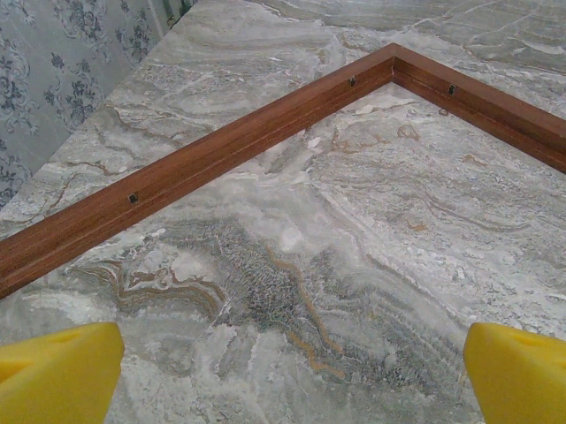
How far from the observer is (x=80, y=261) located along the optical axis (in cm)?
18.3

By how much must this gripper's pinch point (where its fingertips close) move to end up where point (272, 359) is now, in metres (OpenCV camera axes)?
(-0.007, 0.027, 0.052)

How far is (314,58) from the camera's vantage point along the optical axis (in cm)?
29.0

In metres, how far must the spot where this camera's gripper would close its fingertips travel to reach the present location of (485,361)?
0.05

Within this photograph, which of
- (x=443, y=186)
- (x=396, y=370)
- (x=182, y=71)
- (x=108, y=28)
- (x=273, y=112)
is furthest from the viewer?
(x=108, y=28)

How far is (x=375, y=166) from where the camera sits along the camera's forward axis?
20.8cm

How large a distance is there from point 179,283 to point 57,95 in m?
0.24

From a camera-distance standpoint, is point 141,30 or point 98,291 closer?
point 98,291

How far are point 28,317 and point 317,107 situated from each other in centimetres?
20.2

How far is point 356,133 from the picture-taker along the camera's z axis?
227 mm

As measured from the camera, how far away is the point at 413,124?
228 millimetres

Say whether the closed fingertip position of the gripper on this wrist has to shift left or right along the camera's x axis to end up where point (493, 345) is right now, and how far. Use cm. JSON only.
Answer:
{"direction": "right", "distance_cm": 4.7}

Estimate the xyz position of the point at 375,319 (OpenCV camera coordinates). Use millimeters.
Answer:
(38, 47, 151)

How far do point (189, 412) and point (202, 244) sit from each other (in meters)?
0.08

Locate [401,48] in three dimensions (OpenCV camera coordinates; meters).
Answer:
(0.086, -0.124, 0.260)

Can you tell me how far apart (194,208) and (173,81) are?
14.2 centimetres

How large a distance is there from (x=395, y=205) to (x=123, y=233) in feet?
0.49

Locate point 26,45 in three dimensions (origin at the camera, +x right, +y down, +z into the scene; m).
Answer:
(-0.207, -0.133, 0.273)

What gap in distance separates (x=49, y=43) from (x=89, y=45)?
0.04m

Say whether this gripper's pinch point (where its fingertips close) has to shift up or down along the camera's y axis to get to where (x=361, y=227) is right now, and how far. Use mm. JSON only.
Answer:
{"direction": "up", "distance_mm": 27}

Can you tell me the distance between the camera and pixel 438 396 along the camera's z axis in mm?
131

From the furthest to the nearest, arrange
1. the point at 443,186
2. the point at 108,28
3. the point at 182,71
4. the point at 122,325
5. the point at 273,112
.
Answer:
the point at 108,28, the point at 182,71, the point at 273,112, the point at 443,186, the point at 122,325

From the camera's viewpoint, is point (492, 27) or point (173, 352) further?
point (492, 27)

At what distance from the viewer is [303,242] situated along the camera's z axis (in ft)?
0.59

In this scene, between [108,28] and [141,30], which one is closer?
[108,28]

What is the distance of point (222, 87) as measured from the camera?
27.4 cm

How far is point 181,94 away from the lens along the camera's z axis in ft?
0.89
